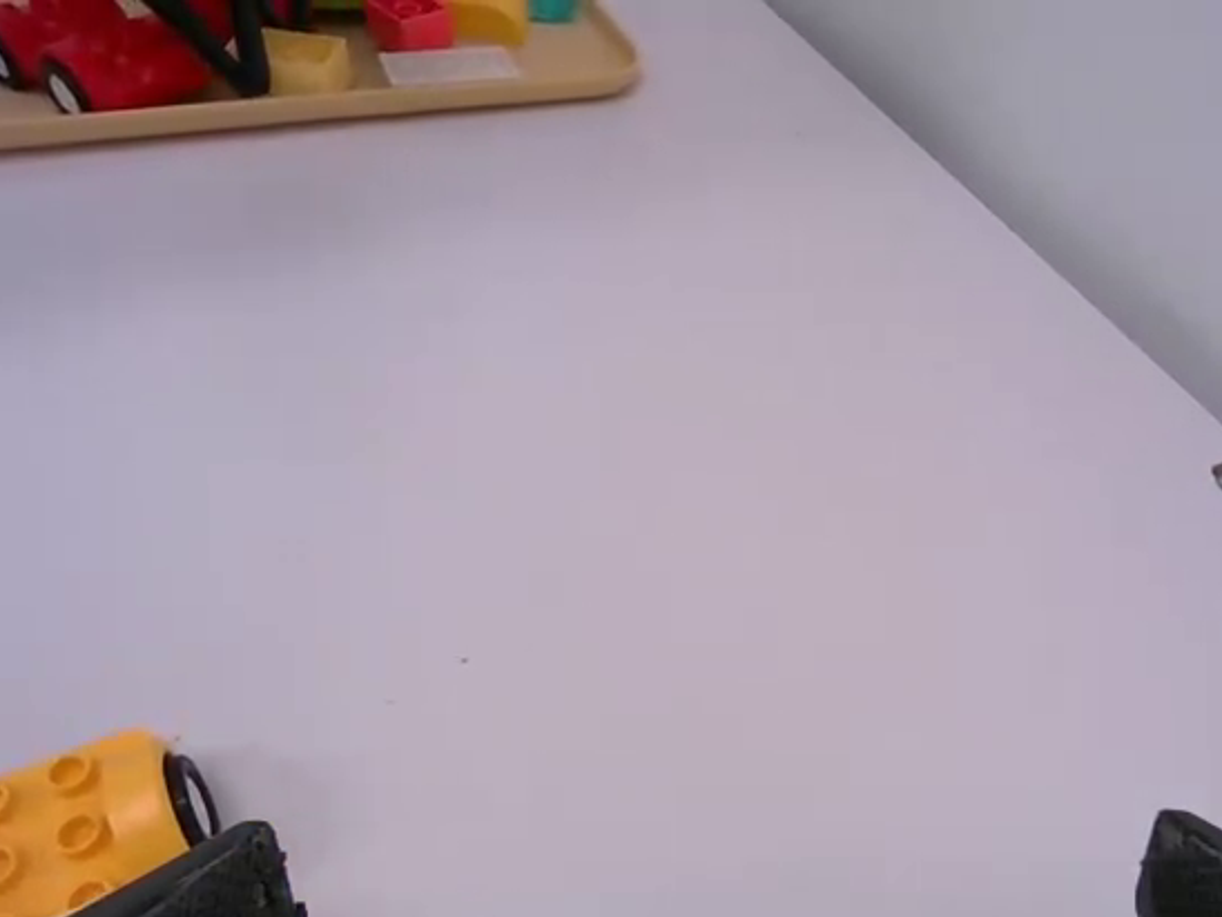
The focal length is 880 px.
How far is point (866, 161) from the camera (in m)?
0.470
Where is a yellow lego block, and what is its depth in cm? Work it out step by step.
Location: (308, 61)
Edges: (270, 62), (348, 62)
Apparent span = 348 - 270 = 78 px
Physical span ≈ 3.5 cm
Distance from the camera = focal length · physical span / apparent span = 880 · 3.5 / 78 = 39.5 cm
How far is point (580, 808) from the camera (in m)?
0.232
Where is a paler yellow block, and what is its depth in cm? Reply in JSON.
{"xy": [85, 819], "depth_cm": 19.3}
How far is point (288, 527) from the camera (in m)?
0.276
